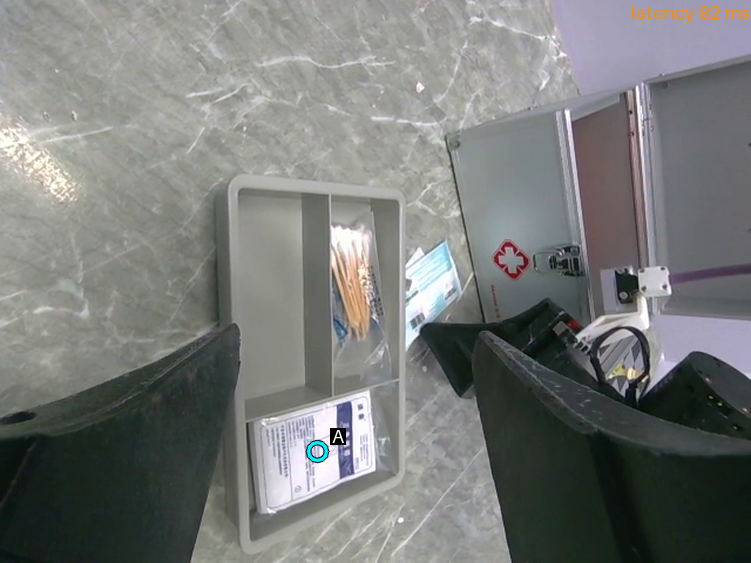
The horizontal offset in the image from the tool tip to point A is 3.5 cm left.
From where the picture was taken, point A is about 32.6 cm away.
